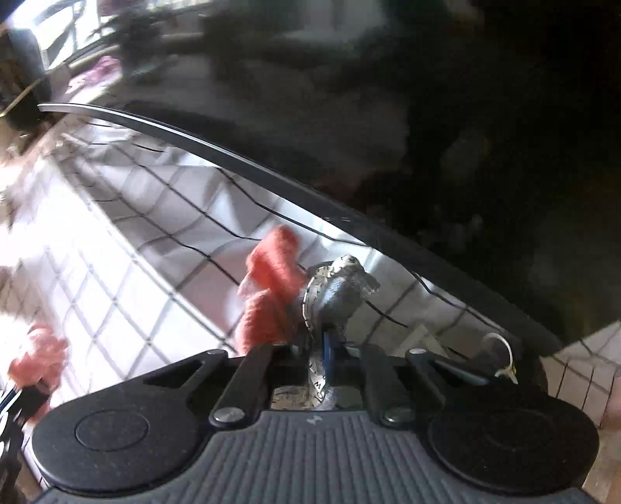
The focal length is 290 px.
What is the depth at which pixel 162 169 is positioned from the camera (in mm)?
242

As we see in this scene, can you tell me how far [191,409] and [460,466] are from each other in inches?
2.26

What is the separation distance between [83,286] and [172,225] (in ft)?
0.321

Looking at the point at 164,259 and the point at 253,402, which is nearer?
the point at 253,402

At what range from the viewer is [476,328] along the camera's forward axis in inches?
7.18

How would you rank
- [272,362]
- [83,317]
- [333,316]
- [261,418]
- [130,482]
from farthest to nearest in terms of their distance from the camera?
[83,317] > [333,316] > [272,362] > [261,418] > [130,482]

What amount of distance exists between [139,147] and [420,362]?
1.052 ft

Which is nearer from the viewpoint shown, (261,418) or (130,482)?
(130,482)

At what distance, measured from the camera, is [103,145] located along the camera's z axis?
25.7 centimetres

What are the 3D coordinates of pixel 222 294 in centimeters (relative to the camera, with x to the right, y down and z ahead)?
(-6.9, 2.1, 20.3)

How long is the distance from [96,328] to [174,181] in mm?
147

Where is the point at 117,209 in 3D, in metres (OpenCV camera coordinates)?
(-0.198, -0.056, 0.233)

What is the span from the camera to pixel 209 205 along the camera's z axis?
0.223m

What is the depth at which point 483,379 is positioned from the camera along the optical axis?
0.070 m

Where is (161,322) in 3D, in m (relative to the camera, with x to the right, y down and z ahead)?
(-0.112, 0.040, 0.183)

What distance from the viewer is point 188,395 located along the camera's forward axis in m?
0.060

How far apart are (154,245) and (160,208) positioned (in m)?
0.047

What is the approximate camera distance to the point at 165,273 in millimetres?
199

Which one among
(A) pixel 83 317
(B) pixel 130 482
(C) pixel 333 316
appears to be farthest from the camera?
(A) pixel 83 317

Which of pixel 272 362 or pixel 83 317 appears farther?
pixel 83 317

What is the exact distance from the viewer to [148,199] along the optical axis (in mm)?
249

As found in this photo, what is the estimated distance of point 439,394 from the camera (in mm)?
62

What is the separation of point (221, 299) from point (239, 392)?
0.145 m
